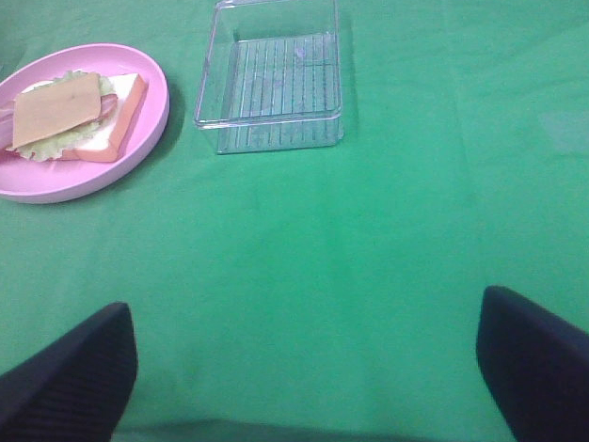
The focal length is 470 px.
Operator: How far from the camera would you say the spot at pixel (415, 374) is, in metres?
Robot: 0.316m
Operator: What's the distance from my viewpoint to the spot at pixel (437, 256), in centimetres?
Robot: 35.9cm
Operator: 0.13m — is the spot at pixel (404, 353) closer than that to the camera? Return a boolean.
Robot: False
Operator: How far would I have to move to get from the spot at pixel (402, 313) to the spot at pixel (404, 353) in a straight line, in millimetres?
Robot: 28mm
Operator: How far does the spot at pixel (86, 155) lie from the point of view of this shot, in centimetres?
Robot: 44.4cm
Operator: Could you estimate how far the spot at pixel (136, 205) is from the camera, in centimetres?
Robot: 42.4cm
